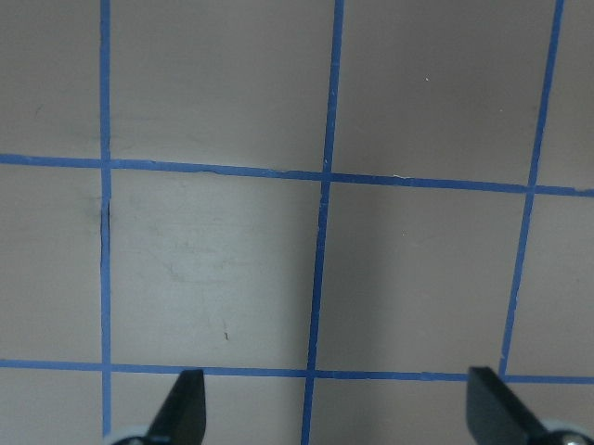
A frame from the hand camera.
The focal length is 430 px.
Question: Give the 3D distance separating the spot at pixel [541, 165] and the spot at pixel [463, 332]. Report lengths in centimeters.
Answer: The distance is about 21.8 cm.

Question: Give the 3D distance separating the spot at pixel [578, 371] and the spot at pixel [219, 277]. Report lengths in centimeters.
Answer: The distance is about 46.8 cm.

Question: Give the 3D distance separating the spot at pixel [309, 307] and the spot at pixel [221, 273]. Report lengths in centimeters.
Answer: The distance is about 11.1 cm.

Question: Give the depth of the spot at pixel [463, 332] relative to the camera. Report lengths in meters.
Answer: Estimated at 0.526 m.

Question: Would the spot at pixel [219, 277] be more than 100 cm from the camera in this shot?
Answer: nope

